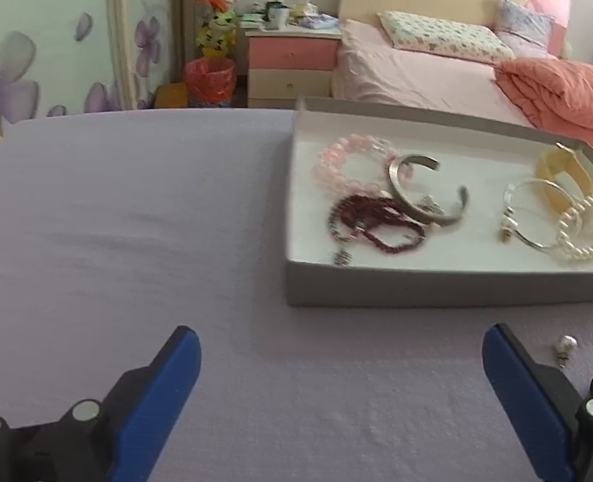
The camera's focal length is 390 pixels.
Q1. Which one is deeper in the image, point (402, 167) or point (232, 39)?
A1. Point (232, 39).

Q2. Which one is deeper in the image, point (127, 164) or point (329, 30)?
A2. Point (329, 30).

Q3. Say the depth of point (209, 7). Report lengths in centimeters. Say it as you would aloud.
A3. One hundred seventy centimetres.

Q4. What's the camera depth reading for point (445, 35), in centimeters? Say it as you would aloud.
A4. One hundred fifty-seven centimetres.

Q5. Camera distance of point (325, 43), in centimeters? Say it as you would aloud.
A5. One hundred seventy-one centimetres.

